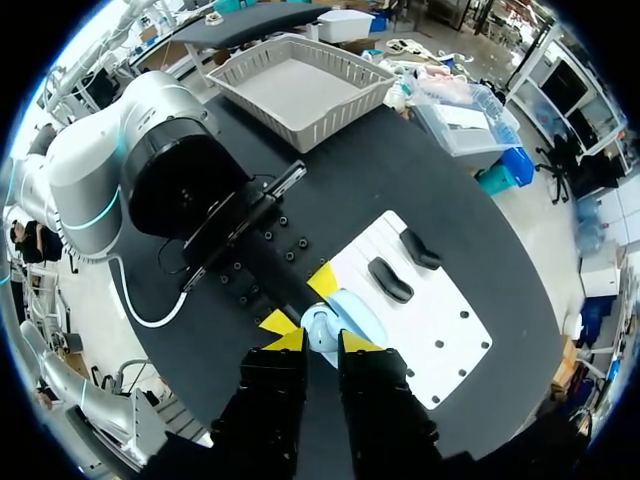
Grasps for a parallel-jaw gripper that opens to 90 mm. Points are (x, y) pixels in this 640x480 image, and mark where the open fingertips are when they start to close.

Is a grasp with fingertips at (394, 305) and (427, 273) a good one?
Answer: No

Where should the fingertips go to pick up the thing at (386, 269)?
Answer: [[372, 294], [398, 268]]

